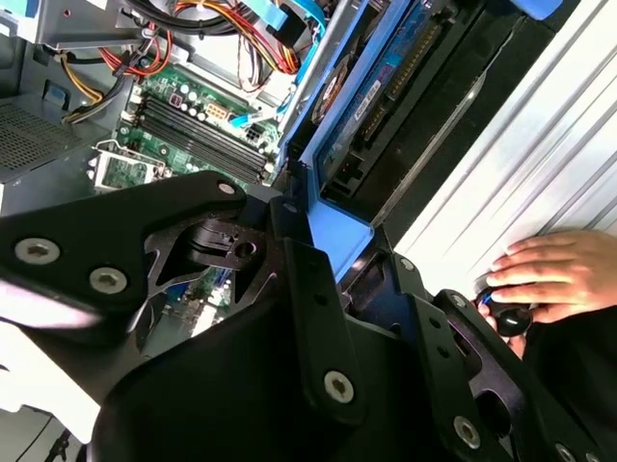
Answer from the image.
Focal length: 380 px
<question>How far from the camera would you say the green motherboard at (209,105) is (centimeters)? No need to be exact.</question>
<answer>roughly 36 centimeters</answer>
